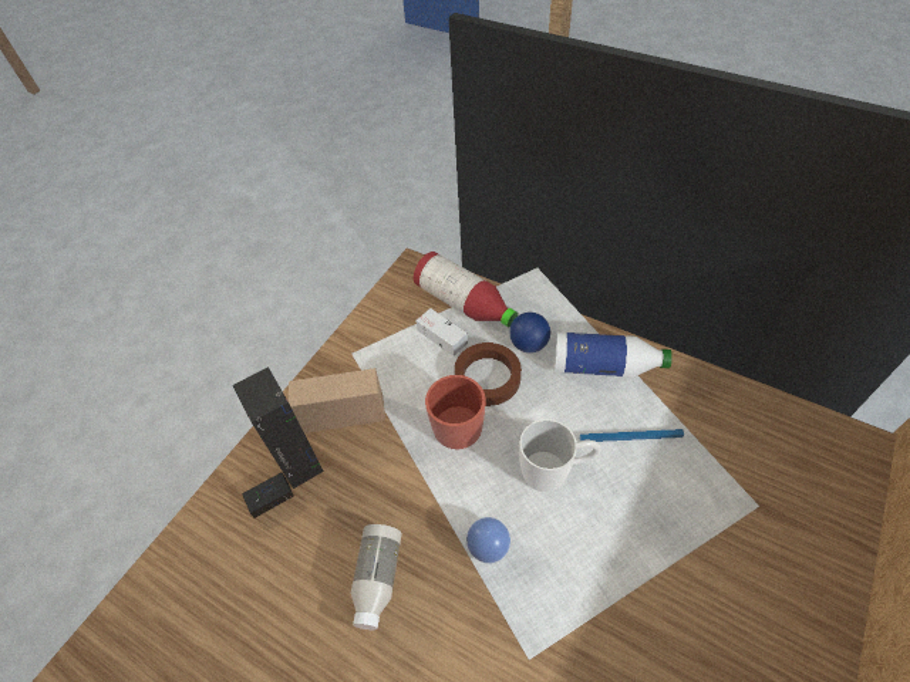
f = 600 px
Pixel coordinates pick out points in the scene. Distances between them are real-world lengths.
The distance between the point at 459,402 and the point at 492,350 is 10.7 centimetres.
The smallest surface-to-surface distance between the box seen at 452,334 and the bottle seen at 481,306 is 2.7 centimetres.
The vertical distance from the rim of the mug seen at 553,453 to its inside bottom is 8.0 centimetres.
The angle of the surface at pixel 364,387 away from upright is 89°.
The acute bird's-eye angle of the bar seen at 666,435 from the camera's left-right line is 2°.
